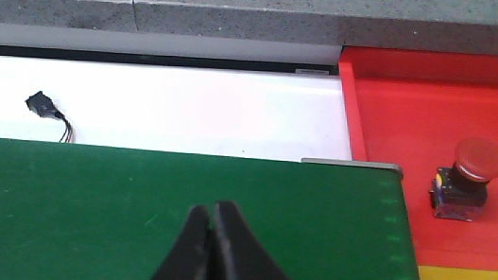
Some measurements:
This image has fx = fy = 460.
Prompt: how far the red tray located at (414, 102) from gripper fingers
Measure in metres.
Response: About 0.435 m straight-line.

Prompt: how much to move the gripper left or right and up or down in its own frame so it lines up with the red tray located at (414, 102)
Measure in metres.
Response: Shift 0.217 m right and 0.092 m down.

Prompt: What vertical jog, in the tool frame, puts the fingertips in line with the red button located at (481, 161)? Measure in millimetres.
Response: It's 89 mm down.

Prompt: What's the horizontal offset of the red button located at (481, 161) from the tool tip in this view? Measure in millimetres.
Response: 207 mm right, roughly.

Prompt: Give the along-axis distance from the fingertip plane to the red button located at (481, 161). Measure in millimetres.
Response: Around 221 mm forward.

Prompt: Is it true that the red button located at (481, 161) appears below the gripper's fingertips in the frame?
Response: No.

